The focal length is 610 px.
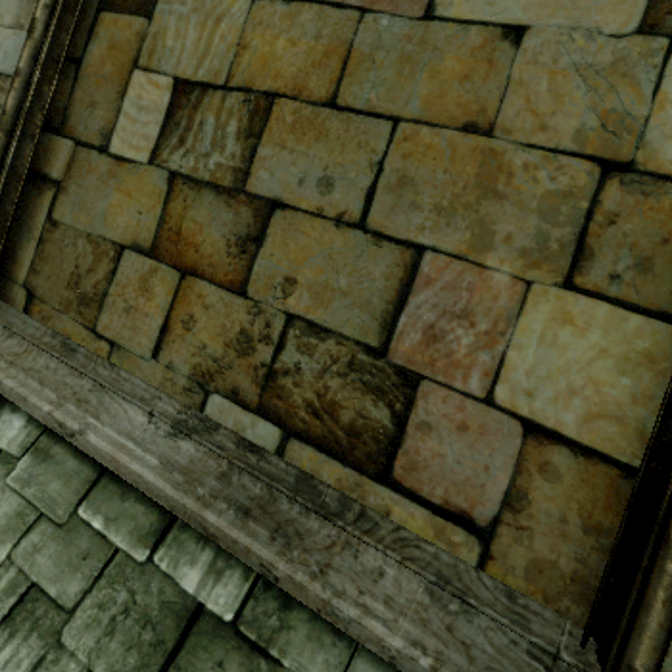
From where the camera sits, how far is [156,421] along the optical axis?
10.0ft

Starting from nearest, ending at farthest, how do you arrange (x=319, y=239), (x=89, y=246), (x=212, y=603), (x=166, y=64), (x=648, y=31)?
(x=648, y=31)
(x=212, y=603)
(x=319, y=239)
(x=166, y=64)
(x=89, y=246)

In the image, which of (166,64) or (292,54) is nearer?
(292,54)

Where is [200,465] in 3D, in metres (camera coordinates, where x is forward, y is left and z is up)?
(2.93, 0.64, -0.58)

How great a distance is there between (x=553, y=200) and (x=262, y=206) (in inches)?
50.4

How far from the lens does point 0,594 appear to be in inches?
105

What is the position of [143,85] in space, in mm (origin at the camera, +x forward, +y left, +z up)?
(3175, 1085, 1410)

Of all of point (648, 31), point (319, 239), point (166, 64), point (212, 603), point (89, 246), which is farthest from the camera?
point (89, 246)

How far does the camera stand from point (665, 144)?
7.52 ft

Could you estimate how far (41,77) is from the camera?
3.40m

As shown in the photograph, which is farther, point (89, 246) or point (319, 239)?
point (89, 246)

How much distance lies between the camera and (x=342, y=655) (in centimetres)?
244

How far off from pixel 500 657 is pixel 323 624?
0.61 m

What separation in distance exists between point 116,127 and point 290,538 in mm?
2319

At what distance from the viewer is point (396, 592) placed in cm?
259

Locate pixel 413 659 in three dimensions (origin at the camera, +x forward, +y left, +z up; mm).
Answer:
(2407, -243, -1081)

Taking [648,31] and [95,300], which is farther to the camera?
[95,300]

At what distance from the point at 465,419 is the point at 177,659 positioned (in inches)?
55.5

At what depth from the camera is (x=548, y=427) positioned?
247cm

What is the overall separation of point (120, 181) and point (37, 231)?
0.68 meters

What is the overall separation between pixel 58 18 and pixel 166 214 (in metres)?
1.54

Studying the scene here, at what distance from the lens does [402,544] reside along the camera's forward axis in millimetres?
2663

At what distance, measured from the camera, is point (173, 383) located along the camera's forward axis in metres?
3.10
